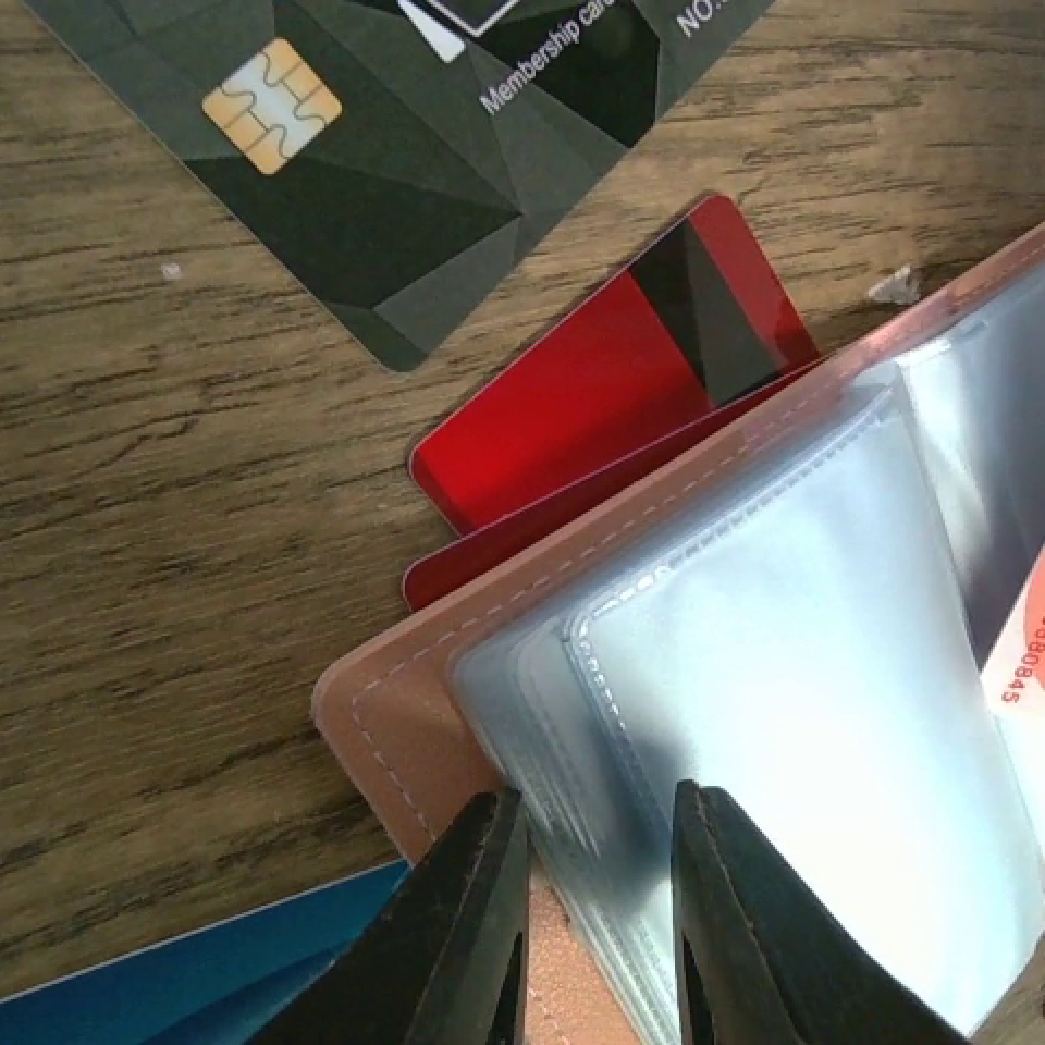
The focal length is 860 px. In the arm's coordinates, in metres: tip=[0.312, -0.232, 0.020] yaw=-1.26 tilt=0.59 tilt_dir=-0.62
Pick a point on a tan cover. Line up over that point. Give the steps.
Tan cover: at (392, 723)
Where the gripper would land: (602, 840)
Gap right in the image ≈ -0.022 m
Gap up in the image ≈ 0.014 m
Image right, in the arm's axes = (cos(yaw), sin(yaw)) = (cos(-1.26), sin(-1.26)) = (0.306, -0.952)
Image up, in the arm's axes = (-sin(yaw), cos(yaw)) = (0.952, 0.306)
Move = gap right * image right + gap up * image up = -0.022 * (0.306, -0.952) + 0.014 * (0.952, 0.306) = (0.007, 0.025) m
Target = tip + move = (0.312, -0.232) + (0.007, 0.025) = (0.319, -0.207) m
Length of the move = sqrt(0.007^2 + 0.025^2) = 0.026 m
Already lined up (within 0.02 m)? 0.026 >= 0.02, so no
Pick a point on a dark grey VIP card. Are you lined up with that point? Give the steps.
Dark grey VIP card: at (401, 142)
Where the gripper would land: (602, 840)
Gap right in the image ≈ -0.018 m
Gap up in the image ≈ 0.075 m
Image right, in the arm's axes = (cos(yaw), sin(yaw)) = (cos(-1.26), sin(-1.26)) = (0.306, -0.952)
Image up, in the arm's axes = (-sin(yaw), cos(yaw)) = (0.952, 0.306)
Move = gap right * image right + gap up * image up = -0.018 * (0.306, -0.952) + 0.075 * (0.952, 0.306) = (0.066, 0.040) m
Target = tip + move = (0.312, -0.232) + (0.066, 0.040) = (0.378, -0.192) m
Length of the move = sqrt(0.066^2 + 0.040^2) = 0.077 m
Lined up (within 0.02 m)? 0.077 >= 0.02, so no
